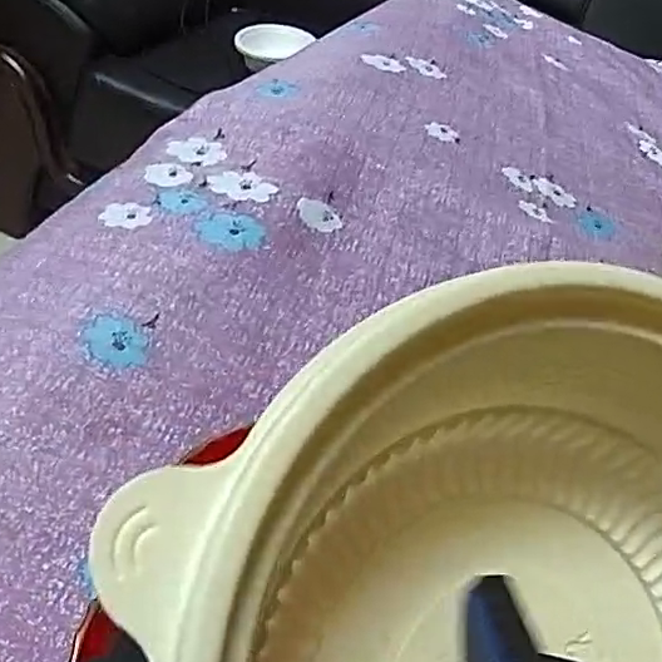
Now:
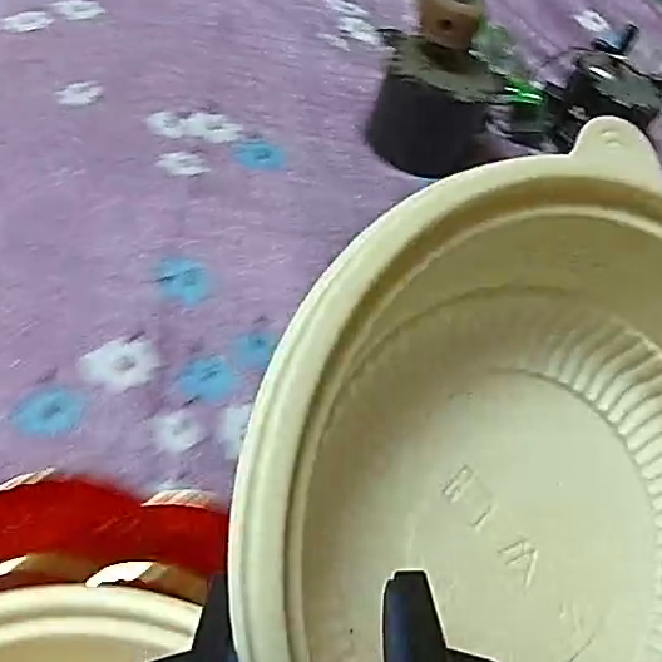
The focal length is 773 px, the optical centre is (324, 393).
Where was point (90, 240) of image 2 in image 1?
[469, 245]
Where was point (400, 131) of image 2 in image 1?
out of view
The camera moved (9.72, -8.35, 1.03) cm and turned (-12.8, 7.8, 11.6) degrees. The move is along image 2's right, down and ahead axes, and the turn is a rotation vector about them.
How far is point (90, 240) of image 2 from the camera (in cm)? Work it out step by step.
In image 1: (469, 245)
Lens distortion: too large to triangulate
Estimated depth ≈ 31.2 cm
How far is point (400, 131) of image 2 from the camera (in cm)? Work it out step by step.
In image 1: out of view, so can't triangulate
Estimated depth ≈ 37.2 cm
